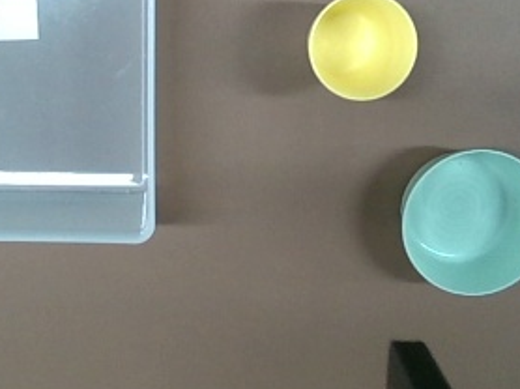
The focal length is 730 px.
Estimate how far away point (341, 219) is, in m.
0.61
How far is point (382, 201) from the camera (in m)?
0.61
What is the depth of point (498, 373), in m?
0.64
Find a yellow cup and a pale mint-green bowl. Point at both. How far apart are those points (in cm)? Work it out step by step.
Yellow cup: pixel (361, 43), depth ≈ 58.7 cm
Pale mint-green bowl: pixel (474, 206), depth ≈ 61.2 cm
Offset across the image ≈ 16.8 cm
Depth offset = 61.2 - 58.7 = 2.5 cm
Distance = √(offset across the image² + depth offset²) = √(16.8² + 2.5²) = 17.0 cm
